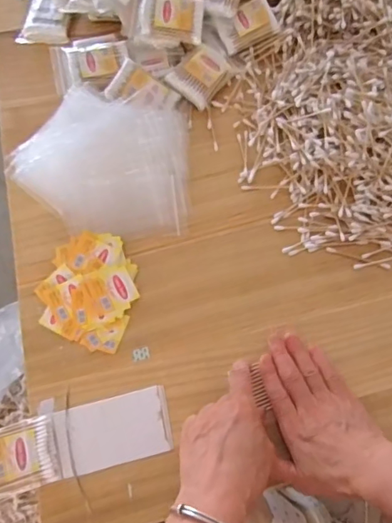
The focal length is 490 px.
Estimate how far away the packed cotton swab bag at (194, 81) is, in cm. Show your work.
Endpoints: (220, 51), (182, 96)
True span ≈ 7.1 cm
Span in the image = √((220 − 182)² + (96 − 51)²) = 59 px
Depth = focal length × true span / span in the image = 490 × 7.1 / 59 = 59.0 cm
